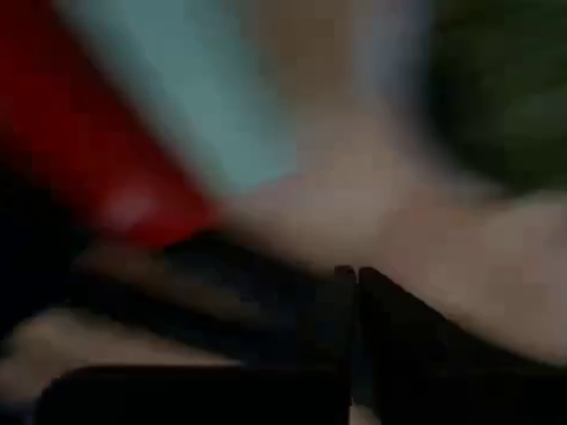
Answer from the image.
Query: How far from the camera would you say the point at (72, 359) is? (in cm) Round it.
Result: Roughly 23 cm.
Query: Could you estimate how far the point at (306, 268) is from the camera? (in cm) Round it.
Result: Roughly 21 cm.
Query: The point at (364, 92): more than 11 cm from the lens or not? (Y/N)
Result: Y.
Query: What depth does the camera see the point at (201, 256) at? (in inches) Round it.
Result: Roughly 8 in.
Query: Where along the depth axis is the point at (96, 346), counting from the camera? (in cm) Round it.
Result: Roughly 23 cm.
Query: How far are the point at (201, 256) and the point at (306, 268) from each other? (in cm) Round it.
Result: Roughly 6 cm.
